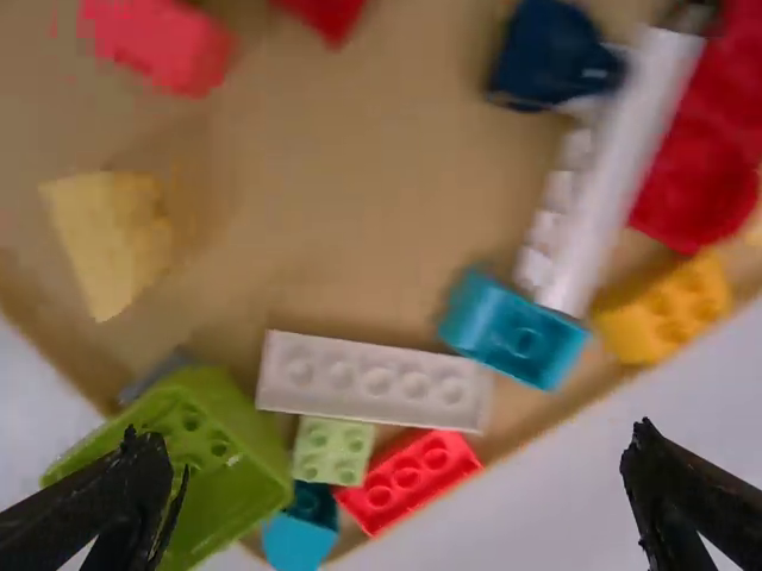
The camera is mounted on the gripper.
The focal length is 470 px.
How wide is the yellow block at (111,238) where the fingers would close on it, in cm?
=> 3.8 centimetres
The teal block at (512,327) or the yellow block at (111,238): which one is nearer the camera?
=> The yellow block
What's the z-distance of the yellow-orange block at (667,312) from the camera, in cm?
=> 19.7 centimetres
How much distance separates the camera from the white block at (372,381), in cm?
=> 19.6 centimetres
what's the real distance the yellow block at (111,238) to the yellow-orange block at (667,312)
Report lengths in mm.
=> 215 millimetres
